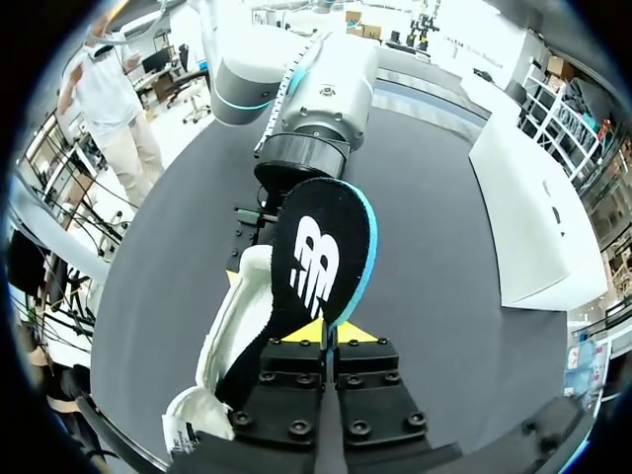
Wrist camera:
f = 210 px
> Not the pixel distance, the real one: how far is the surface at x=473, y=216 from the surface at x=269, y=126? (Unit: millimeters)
355 mm
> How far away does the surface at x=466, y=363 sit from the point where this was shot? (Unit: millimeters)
195 mm
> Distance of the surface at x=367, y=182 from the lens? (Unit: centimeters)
32.5 cm
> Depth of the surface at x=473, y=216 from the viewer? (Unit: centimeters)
30.9 cm
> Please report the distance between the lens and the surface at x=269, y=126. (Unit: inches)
7.9 in
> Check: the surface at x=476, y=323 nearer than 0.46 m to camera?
yes
